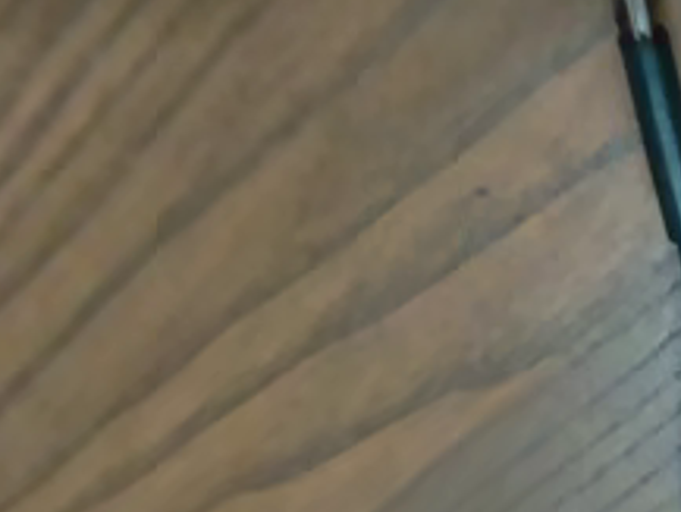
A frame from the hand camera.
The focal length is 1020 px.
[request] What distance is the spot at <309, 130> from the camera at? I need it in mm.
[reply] Around 162 mm.
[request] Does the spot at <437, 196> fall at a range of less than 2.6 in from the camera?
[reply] Nope
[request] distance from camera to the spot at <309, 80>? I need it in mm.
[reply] It's 158 mm away.
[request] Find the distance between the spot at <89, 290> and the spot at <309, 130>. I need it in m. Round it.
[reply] About 0.05 m, straight-line.
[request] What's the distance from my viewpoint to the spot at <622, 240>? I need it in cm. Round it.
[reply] Around 15 cm.
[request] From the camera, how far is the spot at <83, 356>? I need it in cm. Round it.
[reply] The spot at <83, 356> sits about 20 cm away.
